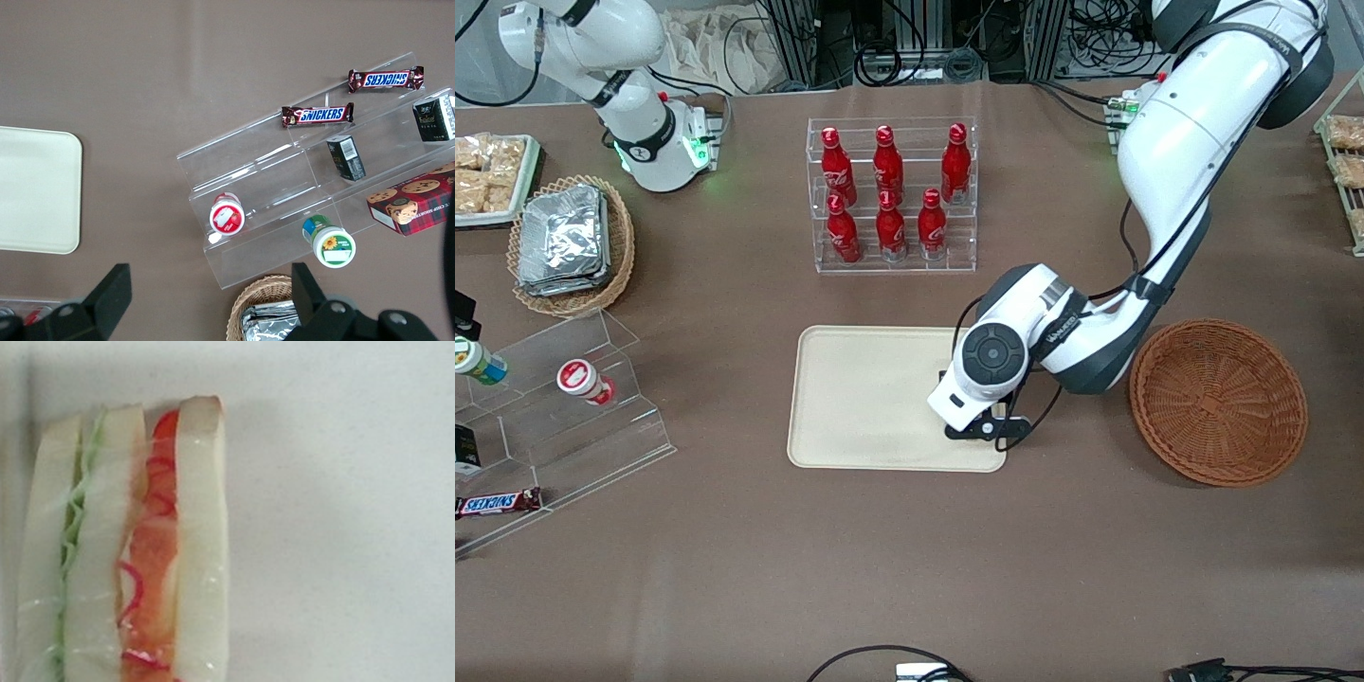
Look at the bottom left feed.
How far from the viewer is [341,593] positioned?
21.5 cm

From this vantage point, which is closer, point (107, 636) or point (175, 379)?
point (107, 636)

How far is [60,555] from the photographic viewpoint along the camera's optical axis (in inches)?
5.40

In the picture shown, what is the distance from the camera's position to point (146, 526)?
0.461 ft

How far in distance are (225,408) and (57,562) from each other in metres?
0.082

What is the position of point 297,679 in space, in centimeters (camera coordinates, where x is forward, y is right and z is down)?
(22.4, 2.5, 6.2)

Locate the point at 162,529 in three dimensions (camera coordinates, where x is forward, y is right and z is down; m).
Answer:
(0.140, -0.015, 0.004)

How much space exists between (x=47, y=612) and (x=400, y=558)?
0.422 ft

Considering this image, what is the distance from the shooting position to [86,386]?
0.189m

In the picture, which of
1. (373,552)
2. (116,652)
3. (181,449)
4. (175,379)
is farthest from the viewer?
(373,552)

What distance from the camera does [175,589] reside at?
0.432 ft

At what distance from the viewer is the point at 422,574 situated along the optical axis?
0.216 m

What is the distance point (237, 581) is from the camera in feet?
0.692

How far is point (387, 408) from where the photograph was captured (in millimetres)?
199

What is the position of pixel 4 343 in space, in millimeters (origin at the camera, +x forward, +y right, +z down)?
(180, -66, -49)

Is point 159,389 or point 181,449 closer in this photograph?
point 181,449

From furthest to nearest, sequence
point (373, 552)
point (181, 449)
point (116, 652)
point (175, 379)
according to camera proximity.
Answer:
point (373, 552) → point (175, 379) → point (181, 449) → point (116, 652)

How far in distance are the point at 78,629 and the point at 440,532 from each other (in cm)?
13.5

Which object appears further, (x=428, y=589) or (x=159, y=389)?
(x=428, y=589)

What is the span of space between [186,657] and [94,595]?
24mm

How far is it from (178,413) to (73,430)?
29 mm

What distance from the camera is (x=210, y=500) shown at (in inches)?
5.85
